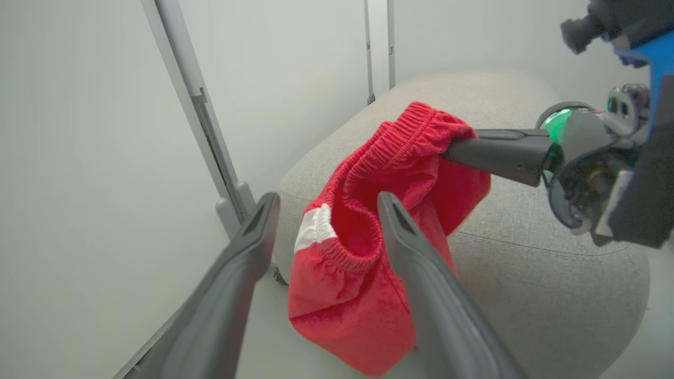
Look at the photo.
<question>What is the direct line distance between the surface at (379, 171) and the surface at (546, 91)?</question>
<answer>Somewhere around 75.7 cm.</answer>
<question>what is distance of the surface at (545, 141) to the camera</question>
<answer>I'd estimate 14.1 cm.</answer>
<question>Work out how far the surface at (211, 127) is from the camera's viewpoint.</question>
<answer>61.5 cm.</answer>
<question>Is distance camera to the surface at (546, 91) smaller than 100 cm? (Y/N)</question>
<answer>Y</answer>
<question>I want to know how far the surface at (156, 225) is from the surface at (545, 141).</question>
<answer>Straight line: 62.1 cm.</answer>
